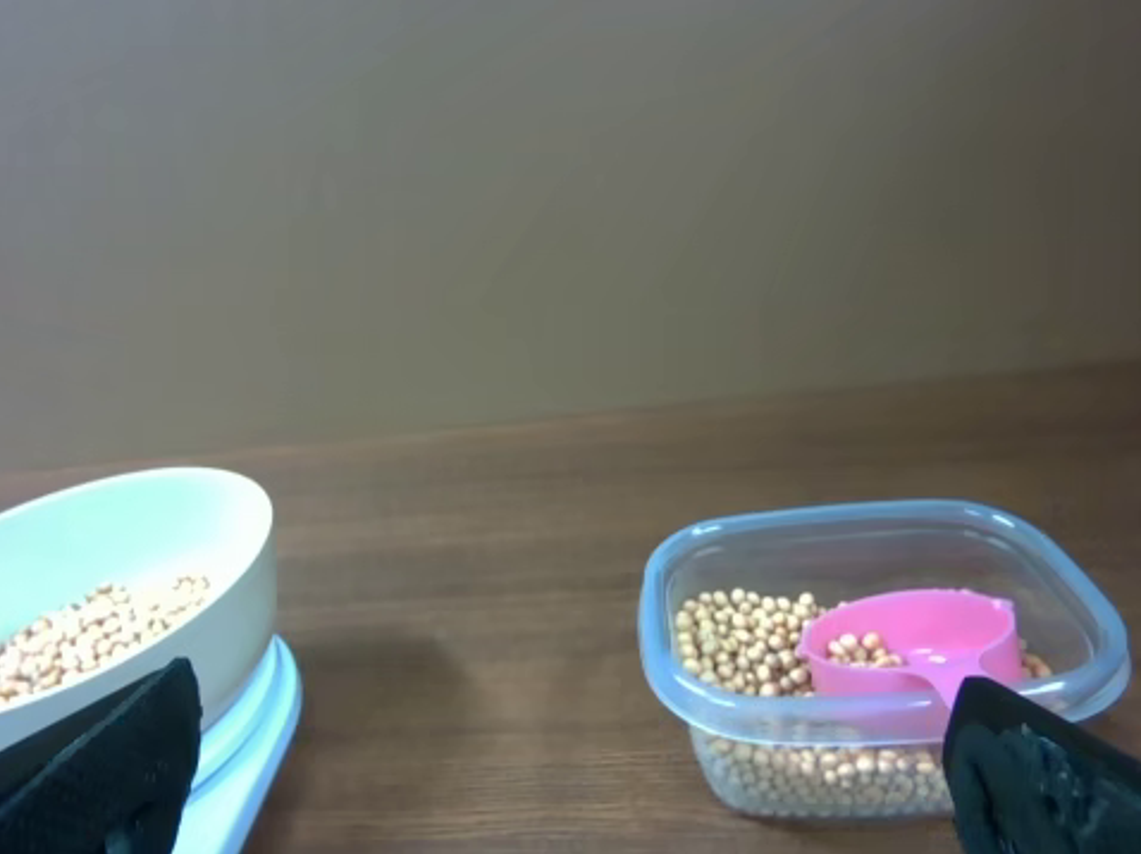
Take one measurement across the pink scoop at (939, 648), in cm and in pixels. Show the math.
Actual size ~ 7.6 cm
Opposite edges: (798, 648), (1018, 648)
Apparent size = 1018 - 798 = 220 px
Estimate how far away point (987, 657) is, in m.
0.247
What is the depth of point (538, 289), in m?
0.592
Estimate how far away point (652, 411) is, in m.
0.627
